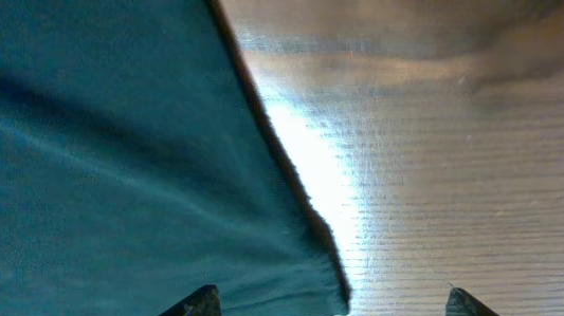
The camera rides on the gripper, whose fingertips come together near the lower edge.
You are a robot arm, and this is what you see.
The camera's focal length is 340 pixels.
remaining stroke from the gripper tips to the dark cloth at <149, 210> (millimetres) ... 71
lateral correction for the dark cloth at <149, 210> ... left
